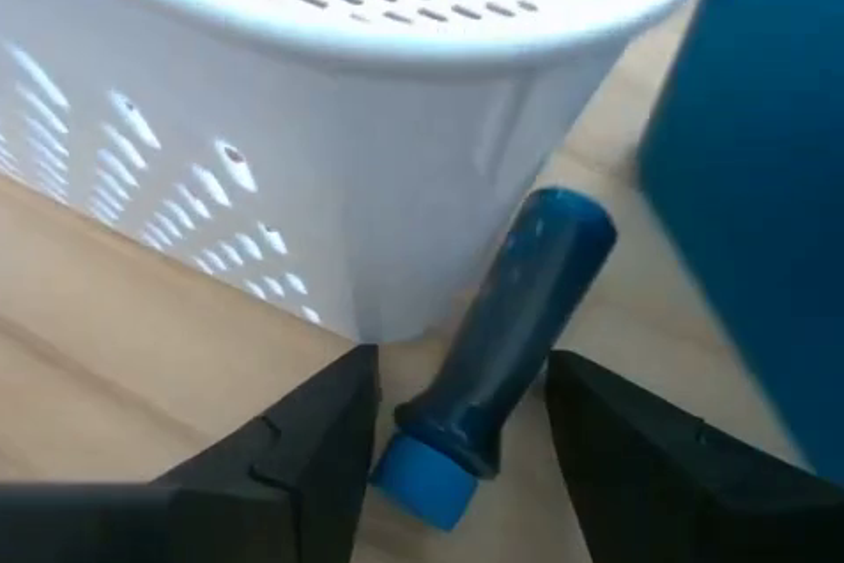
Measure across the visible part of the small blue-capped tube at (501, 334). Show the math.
Actual span ≈ 5.7 cm
Endpoints: (410, 513), (574, 191)
Apparent span = √((574 - 410)² + (513 - 191)²) = 361 px
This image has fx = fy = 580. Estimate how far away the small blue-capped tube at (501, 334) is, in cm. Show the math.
Depth = focal length · actual span / apparent span = 580 · 5.7 / 361 = 9.2 cm
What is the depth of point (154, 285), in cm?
11.2
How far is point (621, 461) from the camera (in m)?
0.075
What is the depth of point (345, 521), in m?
0.083
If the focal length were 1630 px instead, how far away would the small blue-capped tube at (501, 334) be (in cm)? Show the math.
Depth = focal length · actual span / apparent span = 1630 · 5.7 / 361 = 25.7 cm
